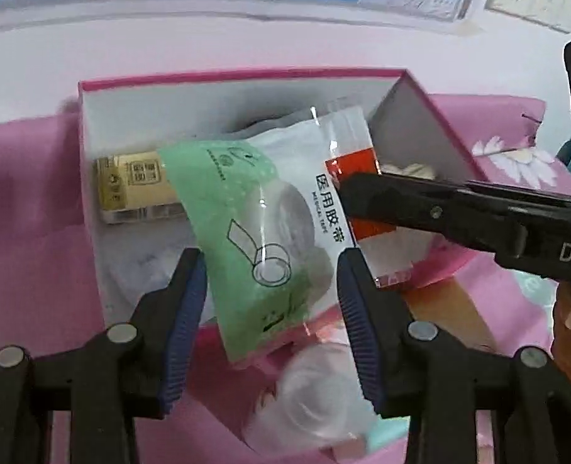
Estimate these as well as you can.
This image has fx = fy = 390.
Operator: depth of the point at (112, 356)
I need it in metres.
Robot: 0.073
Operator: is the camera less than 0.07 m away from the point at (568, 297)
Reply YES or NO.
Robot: NO
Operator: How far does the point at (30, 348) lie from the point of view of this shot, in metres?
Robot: 0.213
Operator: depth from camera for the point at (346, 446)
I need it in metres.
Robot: 0.201
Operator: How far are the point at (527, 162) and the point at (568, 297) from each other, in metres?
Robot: 0.431
